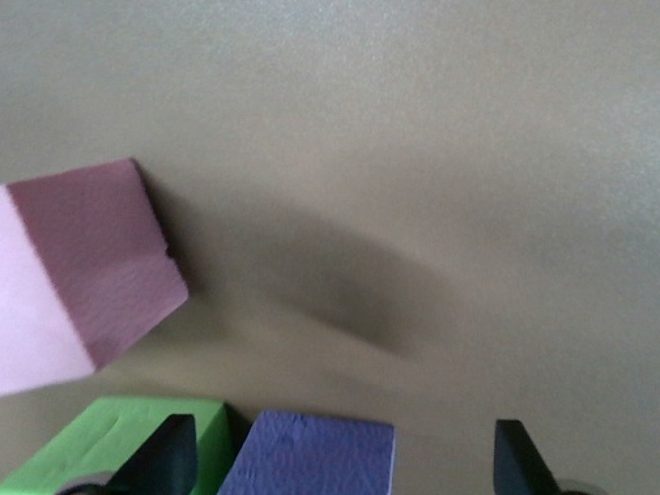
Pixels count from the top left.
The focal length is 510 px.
(1) If the hot-pink block at (67, 274) tows the purple block at (305, 493) behind it, which way is the pair heading in the image, right or left?
(A) left (B) right
Solution: A
(2) Suppose the camera were aimed squarely at the hot-pink block at (67, 274). Which way, left or right, should it pan to center the purple block at (305, 493)?
(A) left (B) right
Solution: B
